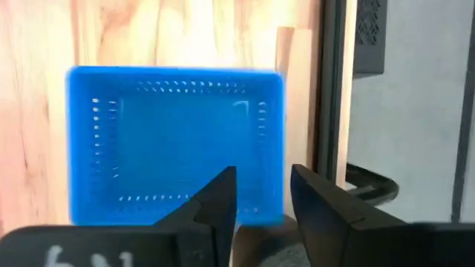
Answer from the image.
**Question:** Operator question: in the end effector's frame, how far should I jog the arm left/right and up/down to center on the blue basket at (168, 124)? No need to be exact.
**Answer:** 8 centimetres to the left, 2 centimetres down

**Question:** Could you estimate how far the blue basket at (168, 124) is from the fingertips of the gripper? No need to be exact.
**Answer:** 16 centimetres

